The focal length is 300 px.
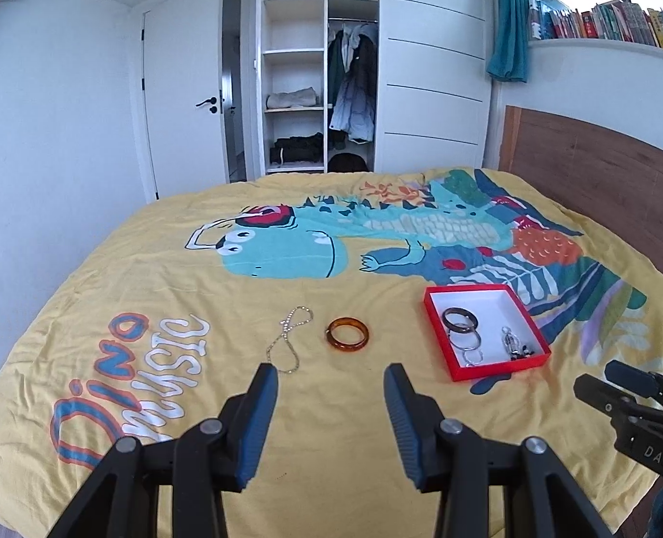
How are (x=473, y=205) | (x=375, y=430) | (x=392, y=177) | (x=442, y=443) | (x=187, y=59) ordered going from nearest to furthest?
(x=442, y=443) → (x=375, y=430) → (x=473, y=205) → (x=392, y=177) → (x=187, y=59)

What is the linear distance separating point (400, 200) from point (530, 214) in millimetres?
502

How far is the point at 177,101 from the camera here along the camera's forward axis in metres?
1.687

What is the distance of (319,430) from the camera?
35.7cm

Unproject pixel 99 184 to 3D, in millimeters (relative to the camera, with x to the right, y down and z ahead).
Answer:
(-1612, -633, 1539)

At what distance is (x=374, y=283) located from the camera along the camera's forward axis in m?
0.640

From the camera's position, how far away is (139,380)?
0.392 metres

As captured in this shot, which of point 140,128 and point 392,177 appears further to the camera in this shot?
point 140,128

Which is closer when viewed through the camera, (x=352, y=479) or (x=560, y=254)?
(x=352, y=479)

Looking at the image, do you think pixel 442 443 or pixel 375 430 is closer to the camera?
pixel 442 443

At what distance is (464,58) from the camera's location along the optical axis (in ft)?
4.394

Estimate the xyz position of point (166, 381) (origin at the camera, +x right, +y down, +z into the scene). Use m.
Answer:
(-0.269, 0.177, 0.402)

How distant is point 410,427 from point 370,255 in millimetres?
678

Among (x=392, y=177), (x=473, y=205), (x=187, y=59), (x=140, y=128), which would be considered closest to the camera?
(x=473, y=205)

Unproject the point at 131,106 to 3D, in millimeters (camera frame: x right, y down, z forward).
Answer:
(-1625, -1378, 1752)

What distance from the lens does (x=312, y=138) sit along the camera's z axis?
1.736 meters

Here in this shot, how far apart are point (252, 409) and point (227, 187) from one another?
137.8cm

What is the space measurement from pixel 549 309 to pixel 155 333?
2.781ft

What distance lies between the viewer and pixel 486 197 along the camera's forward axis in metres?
1.050

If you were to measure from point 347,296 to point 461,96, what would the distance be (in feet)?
5.301

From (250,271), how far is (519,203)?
975 millimetres

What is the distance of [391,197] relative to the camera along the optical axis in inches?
44.24

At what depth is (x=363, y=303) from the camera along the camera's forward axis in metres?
0.587
